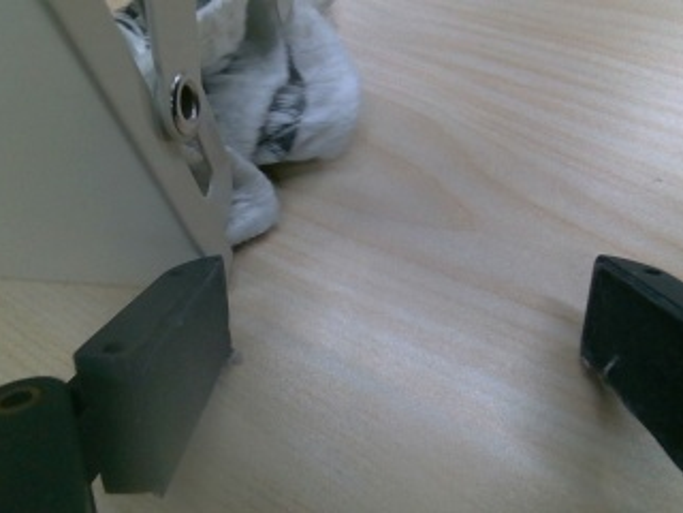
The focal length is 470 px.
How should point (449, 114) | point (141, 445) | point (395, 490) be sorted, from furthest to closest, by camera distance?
point (449, 114)
point (395, 490)
point (141, 445)

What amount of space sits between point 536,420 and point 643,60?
12.2 cm

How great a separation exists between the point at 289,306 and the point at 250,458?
0.033 m

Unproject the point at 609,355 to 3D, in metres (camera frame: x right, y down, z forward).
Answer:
(0.049, 0.018, 0.082)

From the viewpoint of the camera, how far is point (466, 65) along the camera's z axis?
0.475 ft

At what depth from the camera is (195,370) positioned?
0.244 ft

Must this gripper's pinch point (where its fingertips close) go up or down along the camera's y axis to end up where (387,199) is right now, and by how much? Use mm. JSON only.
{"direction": "up", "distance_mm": 21}

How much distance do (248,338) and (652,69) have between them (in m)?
0.146

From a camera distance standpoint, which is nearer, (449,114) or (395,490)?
(395,490)

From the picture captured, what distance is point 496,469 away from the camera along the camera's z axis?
0.295 ft

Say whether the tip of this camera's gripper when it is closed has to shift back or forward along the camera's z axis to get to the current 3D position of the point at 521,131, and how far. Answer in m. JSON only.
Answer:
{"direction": "forward", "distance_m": 0.019}

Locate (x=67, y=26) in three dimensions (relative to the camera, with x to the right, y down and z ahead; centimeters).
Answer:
(-3.0, -2.5, 5.2)

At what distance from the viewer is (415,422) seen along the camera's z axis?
0.095 meters

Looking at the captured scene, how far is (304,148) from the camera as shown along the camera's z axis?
0.396ft

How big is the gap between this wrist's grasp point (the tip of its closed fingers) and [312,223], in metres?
0.027

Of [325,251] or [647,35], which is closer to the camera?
[325,251]

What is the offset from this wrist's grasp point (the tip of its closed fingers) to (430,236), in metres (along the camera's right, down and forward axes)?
(0.008, -0.011, 0.004)

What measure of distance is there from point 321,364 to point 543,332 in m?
0.050

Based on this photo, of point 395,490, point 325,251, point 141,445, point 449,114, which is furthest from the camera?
point 449,114

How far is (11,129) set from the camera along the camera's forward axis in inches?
2.62

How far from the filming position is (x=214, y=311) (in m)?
0.081

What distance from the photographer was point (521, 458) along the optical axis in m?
0.090

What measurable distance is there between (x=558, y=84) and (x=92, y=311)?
0.144 m

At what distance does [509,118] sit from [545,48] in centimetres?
3.5

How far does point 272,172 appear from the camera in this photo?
0.128 metres

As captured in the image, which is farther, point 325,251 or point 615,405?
point 325,251

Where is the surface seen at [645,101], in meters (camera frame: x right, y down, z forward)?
(0.092, -0.047, 0.134)
